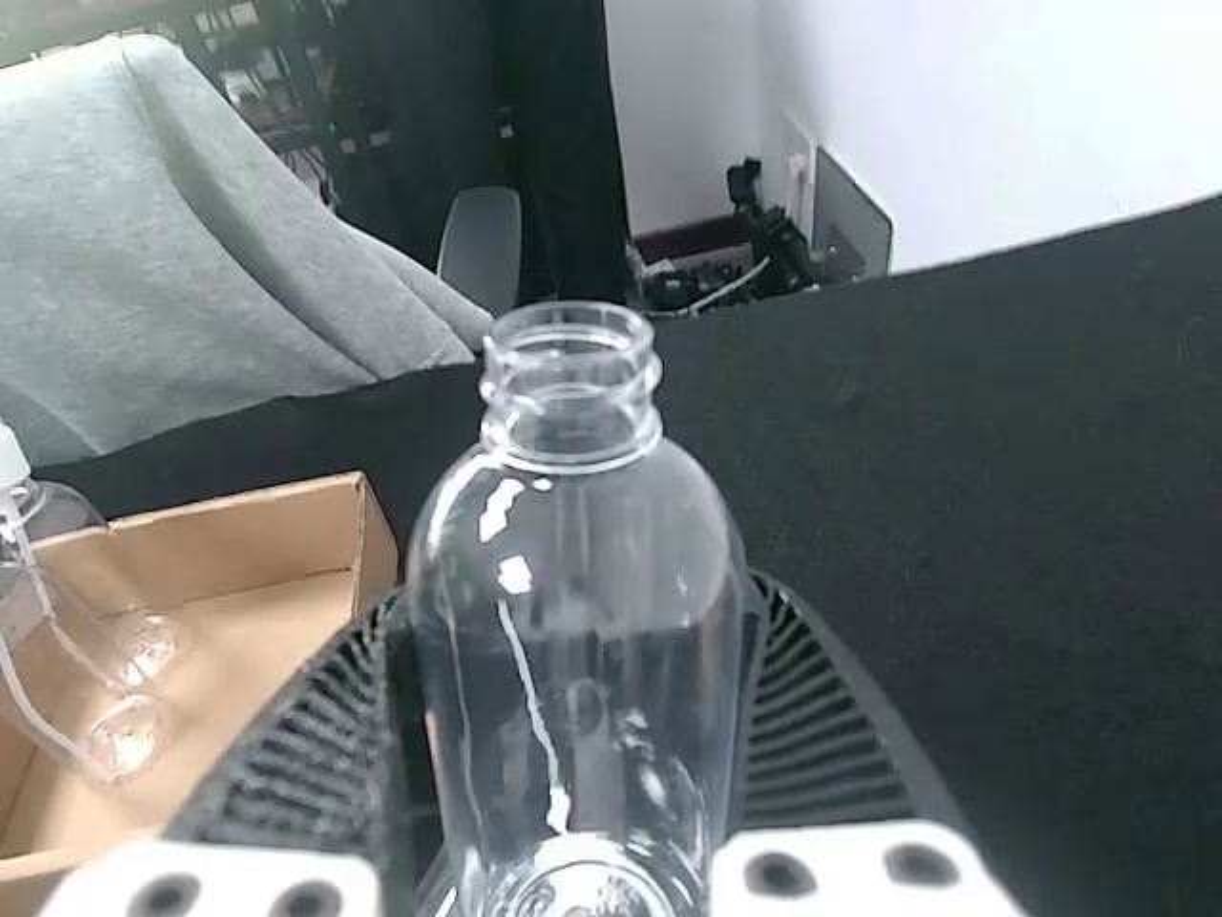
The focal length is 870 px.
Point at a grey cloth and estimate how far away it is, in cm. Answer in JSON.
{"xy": [180, 281], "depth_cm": 39.6}
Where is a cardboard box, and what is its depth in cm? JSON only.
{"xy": [264, 572], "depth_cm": 39.1}
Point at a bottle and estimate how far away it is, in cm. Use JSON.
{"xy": [575, 593], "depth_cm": 10.0}
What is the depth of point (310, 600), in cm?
38.6
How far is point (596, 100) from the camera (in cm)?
89.9
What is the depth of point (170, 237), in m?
0.381
